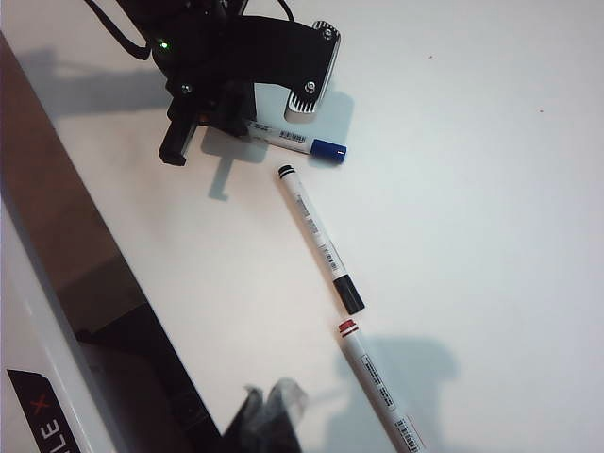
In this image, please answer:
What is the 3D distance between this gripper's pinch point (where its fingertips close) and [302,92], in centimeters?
21.8

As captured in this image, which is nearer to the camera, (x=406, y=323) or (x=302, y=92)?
(x=302, y=92)

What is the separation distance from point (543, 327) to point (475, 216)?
0.11 metres

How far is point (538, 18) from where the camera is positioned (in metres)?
0.44

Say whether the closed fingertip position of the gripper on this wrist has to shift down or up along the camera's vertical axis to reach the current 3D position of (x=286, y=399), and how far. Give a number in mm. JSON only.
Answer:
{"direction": "down", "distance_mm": 102}

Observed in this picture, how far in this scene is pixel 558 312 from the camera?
35.7 cm

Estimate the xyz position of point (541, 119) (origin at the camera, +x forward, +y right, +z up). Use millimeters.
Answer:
(407, 220, 100)

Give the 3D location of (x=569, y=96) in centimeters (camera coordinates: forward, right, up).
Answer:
(41.2, 25.0, 12.3)

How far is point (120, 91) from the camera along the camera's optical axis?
1.413 feet

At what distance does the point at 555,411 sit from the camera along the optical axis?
1.104 feet

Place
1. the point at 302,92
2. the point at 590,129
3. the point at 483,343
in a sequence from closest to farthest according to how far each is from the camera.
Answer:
the point at 302,92 < the point at 483,343 < the point at 590,129

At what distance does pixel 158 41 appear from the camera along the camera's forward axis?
0.846ft

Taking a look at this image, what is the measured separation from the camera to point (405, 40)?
437mm

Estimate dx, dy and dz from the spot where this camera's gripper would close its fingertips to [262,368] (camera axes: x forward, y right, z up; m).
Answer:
(0.256, -0.028, -0.080)

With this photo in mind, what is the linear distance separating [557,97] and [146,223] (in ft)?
1.32

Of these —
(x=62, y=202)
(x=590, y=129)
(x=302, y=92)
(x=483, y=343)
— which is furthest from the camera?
(x=62, y=202)

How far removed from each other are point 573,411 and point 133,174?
0.42 m

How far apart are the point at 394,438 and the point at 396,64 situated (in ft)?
1.11

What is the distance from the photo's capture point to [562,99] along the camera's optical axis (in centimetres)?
41.1

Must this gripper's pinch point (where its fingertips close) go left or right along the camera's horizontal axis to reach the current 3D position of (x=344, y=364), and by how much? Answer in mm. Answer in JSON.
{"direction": "right", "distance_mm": 40}

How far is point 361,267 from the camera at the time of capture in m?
0.37

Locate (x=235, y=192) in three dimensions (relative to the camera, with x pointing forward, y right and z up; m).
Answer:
(0.396, -0.067, 0.031)

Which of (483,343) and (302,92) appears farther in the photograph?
(483,343)

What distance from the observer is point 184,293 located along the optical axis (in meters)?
0.37

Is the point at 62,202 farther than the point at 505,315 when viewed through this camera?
Yes

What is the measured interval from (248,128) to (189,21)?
0.493 feet

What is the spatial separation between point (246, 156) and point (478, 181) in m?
0.21
